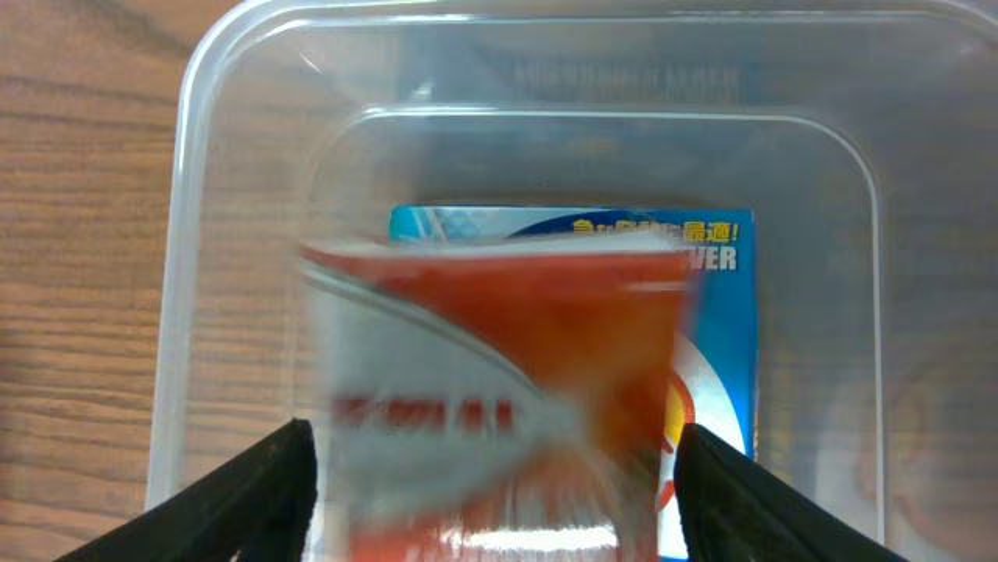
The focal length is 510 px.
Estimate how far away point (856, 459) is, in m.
0.160
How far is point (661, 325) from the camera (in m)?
0.103
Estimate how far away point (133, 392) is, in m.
0.182
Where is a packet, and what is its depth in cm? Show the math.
Position in the image: (496, 342)
Endpoints: (331, 408), (664, 395)
Size in the image = √((664 − 331)² + (408 − 395)²) = 333 px
Actual size ≈ 6.7 cm
Distance from the camera = focal length × actual size / size in the image = 510 × 6.7 / 333 = 10.3 cm
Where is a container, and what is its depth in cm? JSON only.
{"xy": [799, 111], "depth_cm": 16.8}
